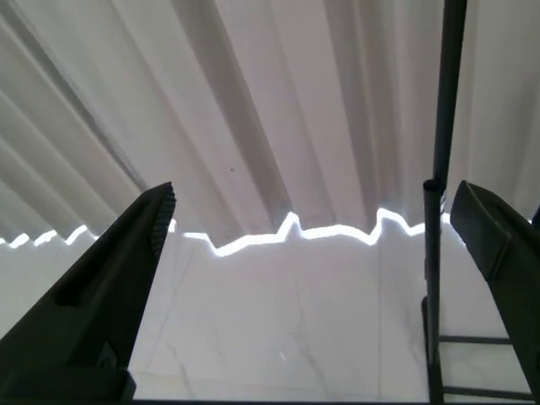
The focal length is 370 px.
Could you tell me how far apart the surface at (262, 111) and the surface at (303, 77) really are?
Answer:
0.159 m.
Could you tell me how far apart the surface at (277, 331) and the surface at (353, 370) really are?
Answer:
0.264 m.
Could you tell me how far apart the surface at (368, 68) and the surface at (329, 342) really are?
Answer:
0.785 m.
What is the distance between the camera and the surface at (197, 132)?
Answer:
1.081 m.
